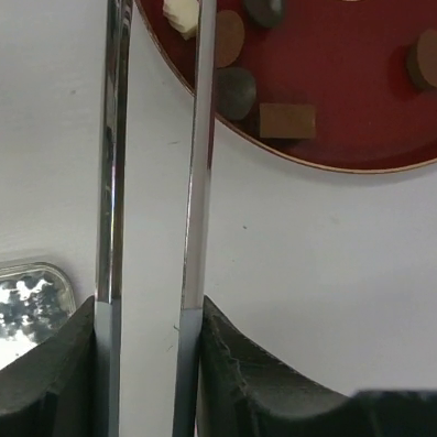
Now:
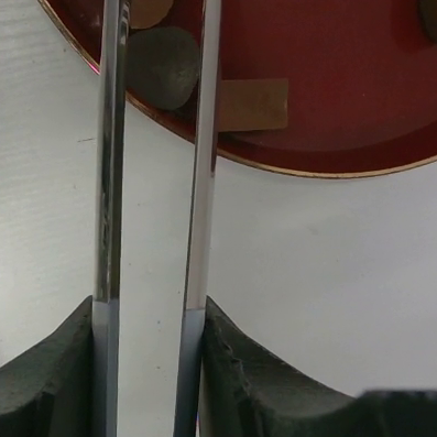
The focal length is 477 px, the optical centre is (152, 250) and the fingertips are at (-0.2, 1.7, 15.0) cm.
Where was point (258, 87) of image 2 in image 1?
[292, 109]
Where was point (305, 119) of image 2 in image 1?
[329, 133]
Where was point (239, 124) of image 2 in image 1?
[279, 133]
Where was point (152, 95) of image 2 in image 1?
[226, 109]
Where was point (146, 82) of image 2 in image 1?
[222, 101]
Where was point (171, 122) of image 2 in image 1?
[239, 129]
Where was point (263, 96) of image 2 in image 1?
[296, 115]
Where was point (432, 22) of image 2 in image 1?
[416, 75]
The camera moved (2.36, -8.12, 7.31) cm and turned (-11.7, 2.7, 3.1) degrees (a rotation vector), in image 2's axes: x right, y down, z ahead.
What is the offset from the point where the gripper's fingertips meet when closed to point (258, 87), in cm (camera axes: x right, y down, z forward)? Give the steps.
Same point in image 1: (292, 109)
Lens distortion: small
Without the rotation = (292, 109) rotated by (11.7, -2.7, -3.1) degrees = (268, -10)
Shift in y = -10 - 87 = -97 px
Pixels from centre = -10 - 250 = -260 px
Depth = (focal length * move down - pixels from centre * move ahead) / shift = (477 * (-8.12) - (-260) * 7.31) / (-97) = (-3873.24 - (-1900.6)) / (-97) = -1972.64 / (-97) = 20.3 cm
Right of the camera = (x - centre x) * depth / focal length = (258 - 152) * 20.3 / 477 = 4.5 cm
Down from the camera = (y - centre y) * depth / focal length = (87 - 250) * 20.3 / 477 = -6.9 cm
From the fingertips = (right, down, depth) - fingertips = (4.5, -6.9, 20.3) - (-0.2, 1.7, 15.0) = (4.7, -8.6, 5.3) cm
Between the fingers? no
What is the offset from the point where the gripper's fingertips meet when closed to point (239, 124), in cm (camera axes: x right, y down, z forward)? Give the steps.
Same point in image 1: (279, 133)
Lens distortion: small
Without the rotation = (279, 133) rotated by (11.7, -2.7, -3.1) degrees = (254, 18)
Shift in y = 18 - 124 = -106 px
Pixels from centre = 18 - 250 = -232 px
Depth = (focal length * move down - pixels from centre * move ahead) / shift = (477 * (-8.12) - (-232) * 7.31) / (-106) = (-3873.24 - (-1695.92)) / (-106) = -2177.32 / (-106) = 20.5 cm
Right of the camera = (x - centre x) * depth / focal length = (239 - 152) * 20.5 / 477 = 3.7 cm
Down from the camera = (y - centre y) * depth / focal length = (124 - 250) * 20.5 / 477 = -5.4 cm
From the fingertips = (right, down, depth) - fingertips = (3.7, -5.4, 20.5) - (-0.2, 1.7, 15.0) = (3.9, -7.1, 5.5) cm
Between the fingers? no
